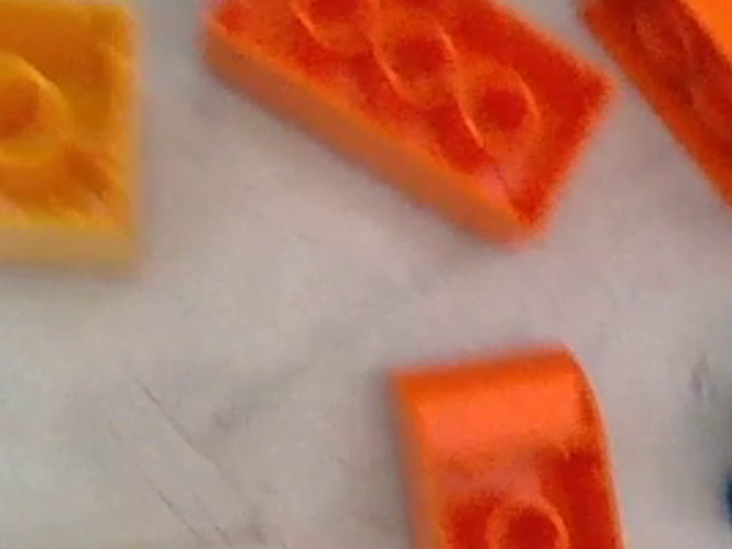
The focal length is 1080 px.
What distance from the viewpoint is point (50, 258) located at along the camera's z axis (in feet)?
0.585

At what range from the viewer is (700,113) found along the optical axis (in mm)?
201

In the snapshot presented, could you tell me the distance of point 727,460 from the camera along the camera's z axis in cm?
20.3

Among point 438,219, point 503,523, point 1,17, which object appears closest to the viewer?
point 1,17

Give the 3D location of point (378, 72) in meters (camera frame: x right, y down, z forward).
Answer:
(0.003, -0.033, 0.181)

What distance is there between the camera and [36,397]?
183mm

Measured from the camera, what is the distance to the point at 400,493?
0.627 feet

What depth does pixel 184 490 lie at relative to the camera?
0.607ft

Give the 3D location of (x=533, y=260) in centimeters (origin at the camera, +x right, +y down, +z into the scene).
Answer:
(3.2, -0.2, 20.1)

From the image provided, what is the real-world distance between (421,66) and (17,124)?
6.6 centimetres

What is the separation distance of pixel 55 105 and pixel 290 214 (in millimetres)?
54

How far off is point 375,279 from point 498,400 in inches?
1.34

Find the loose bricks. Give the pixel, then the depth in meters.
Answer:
(514, 533), 0.176 meters

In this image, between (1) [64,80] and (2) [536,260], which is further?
(2) [536,260]

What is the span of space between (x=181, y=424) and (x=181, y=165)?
4.5 cm

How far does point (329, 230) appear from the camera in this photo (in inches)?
7.68

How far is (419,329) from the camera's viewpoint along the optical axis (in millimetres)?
196

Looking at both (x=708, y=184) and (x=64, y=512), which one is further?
(x=708, y=184)
